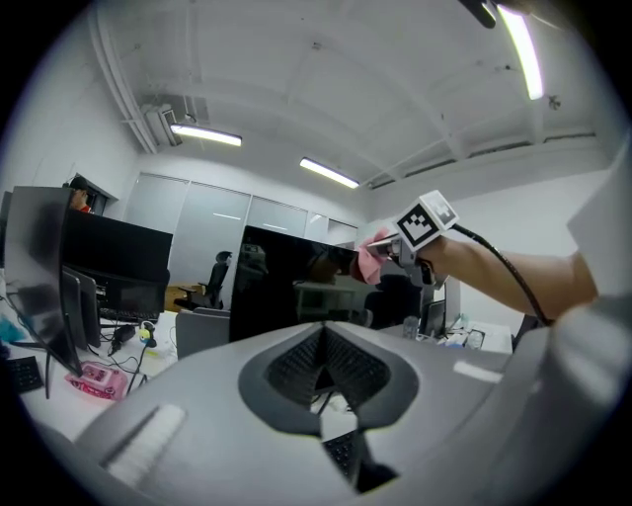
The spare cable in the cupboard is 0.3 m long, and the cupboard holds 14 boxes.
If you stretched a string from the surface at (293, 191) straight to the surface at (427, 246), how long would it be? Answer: ~3.08m.
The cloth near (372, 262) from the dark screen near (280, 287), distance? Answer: ~0.22m.
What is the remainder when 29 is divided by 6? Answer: 5
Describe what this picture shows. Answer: A fisheye view of an office with monitors on white desks, where a person's arm reaches in from the right beside a device with a black-and-white marker cube and a cloth at a screen.
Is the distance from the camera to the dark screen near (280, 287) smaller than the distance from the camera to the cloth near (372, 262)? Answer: Yes.
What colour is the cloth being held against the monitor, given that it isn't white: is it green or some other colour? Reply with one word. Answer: Pink
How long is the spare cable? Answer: 0.3 m
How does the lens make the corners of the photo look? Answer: Dark and rounded off
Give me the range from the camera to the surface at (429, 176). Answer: ~2.50m.
